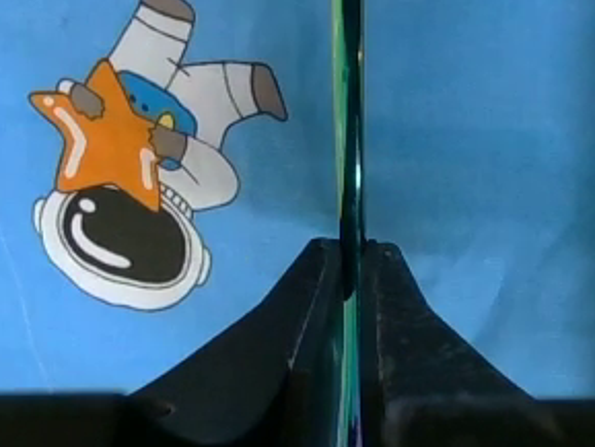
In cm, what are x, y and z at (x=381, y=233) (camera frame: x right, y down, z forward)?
(1.6, 0.2, 15.5)

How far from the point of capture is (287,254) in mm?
166

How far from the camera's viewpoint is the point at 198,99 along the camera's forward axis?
15.4cm

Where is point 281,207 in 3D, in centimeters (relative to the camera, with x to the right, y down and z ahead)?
(-0.3, -0.3, 16.0)

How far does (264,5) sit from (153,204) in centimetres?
5.3

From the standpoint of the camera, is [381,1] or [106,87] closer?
[381,1]

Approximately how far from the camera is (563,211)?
13.9 cm

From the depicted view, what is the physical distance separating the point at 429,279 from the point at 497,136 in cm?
3.4

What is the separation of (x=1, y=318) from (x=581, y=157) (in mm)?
147

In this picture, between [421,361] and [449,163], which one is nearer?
[421,361]

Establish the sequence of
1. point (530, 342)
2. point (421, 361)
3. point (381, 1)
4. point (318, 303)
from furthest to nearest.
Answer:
point (530, 342)
point (381, 1)
point (318, 303)
point (421, 361)

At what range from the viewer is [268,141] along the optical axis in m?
0.153

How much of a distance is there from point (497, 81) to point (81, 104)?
0.273ft

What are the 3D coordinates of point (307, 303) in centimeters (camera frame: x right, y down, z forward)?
(0.2, 1.1, 11.0)

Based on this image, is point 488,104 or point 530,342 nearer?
point 488,104

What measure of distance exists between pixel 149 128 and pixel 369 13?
2.08 inches

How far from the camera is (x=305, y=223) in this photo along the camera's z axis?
6.32 inches

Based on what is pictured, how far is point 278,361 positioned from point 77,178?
0.099 metres

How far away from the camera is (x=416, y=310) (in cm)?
10.5

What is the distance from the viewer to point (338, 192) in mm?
146

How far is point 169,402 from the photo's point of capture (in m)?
0.078

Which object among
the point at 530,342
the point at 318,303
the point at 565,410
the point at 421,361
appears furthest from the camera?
the point at 530,342

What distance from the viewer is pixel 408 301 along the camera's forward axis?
0.109m
